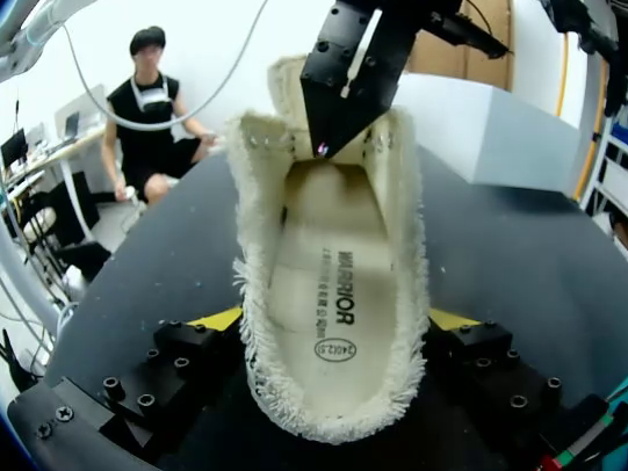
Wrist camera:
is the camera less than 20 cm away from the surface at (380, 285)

yes

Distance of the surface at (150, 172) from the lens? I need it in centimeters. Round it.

105 cm

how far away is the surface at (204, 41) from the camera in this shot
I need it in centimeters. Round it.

108 cm

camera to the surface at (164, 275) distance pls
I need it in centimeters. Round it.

16 cm

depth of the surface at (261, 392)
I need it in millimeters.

67 mm

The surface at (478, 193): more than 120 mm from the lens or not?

yes

